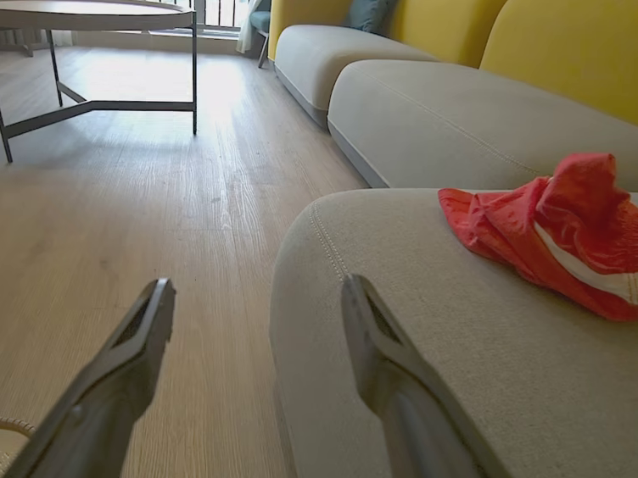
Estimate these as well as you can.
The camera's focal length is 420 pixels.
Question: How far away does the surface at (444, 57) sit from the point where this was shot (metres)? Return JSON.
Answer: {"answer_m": 1.87}

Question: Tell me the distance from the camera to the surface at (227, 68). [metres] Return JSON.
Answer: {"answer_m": 2.83}

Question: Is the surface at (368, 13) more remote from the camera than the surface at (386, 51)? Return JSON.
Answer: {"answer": true}

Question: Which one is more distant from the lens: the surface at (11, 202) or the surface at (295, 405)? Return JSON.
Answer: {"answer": "surface at (11, 202)"}

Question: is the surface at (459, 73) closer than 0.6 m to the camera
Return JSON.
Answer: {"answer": false}

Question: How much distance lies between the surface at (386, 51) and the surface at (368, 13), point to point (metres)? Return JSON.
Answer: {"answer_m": 0.77}

